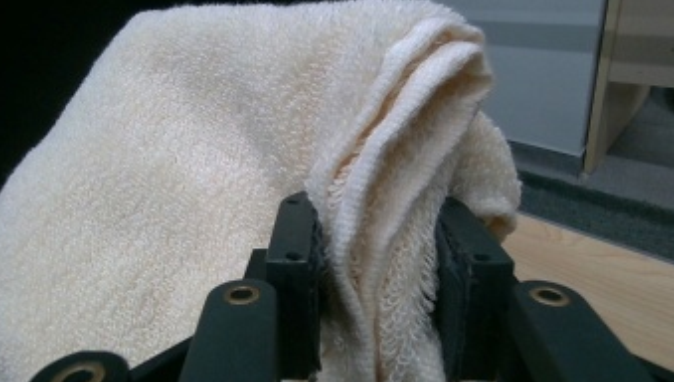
Quick one: depth of the towel at pixel column 211, row 160? Round it. ~5 inches
How far does the camera sit from the point at column 494, row 4? Round it. ~51 inches
Figure out whether the point at column 563, row 327 or the point at column 376, row 377 is nearer the camera. the point at column 563, row 327
What's farther from the viewpoint: the point at column 207, row 168 or the point at column 382, row 313? the point at column 207, row 168
The towel at pixel column 211, row 160 is how far from the point at column 494, row 4? Round it. ~55 inches
